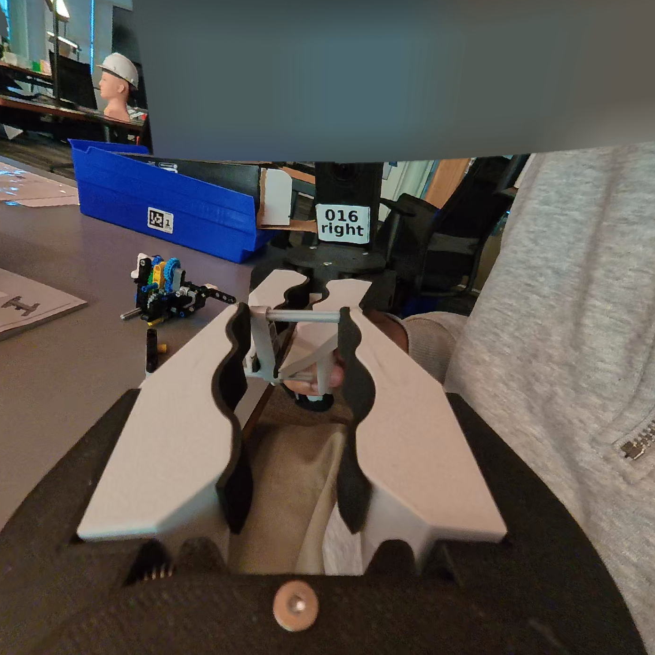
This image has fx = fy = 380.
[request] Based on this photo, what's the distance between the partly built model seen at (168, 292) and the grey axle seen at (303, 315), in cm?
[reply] 25cm
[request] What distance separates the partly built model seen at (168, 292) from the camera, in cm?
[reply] 36cm
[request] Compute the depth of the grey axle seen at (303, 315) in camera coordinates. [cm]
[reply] 15cm
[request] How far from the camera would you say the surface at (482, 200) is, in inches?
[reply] 69in
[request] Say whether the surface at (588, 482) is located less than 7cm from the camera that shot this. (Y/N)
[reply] N
